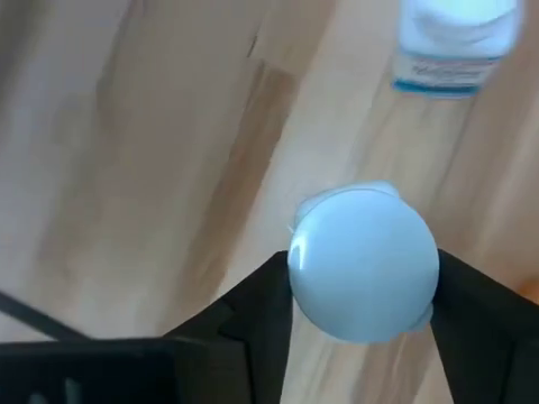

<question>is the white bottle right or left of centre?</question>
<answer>right</answer>
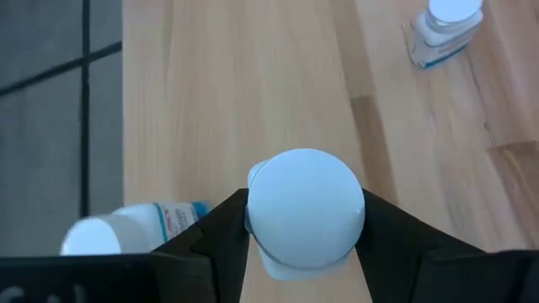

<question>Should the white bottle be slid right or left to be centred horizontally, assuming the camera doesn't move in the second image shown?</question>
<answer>left</answer>
